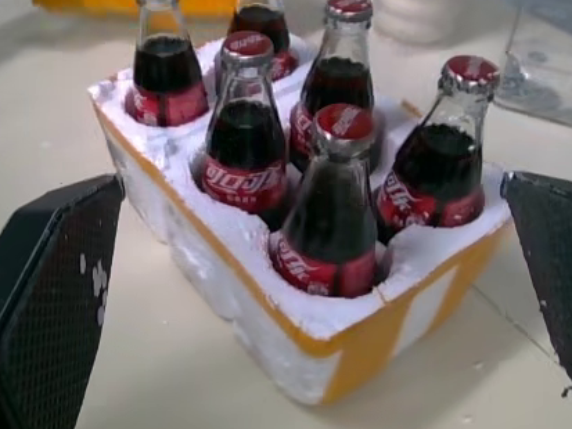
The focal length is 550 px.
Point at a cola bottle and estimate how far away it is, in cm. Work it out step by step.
Pixel: (431, 188)
Opposite edges: (418, 222), (497, 69)
Apparent size = sqrt((497 - 418)^2 + (222 - 69)^2) = 172 px
Actual size ≈ 8.8 cm
Distance from the camera = focal length * actual size / apparent size = 550 * 8.8 / 172 = 28.1 cm
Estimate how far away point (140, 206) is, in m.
0.41
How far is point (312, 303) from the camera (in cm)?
25.5
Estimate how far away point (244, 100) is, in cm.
29.4
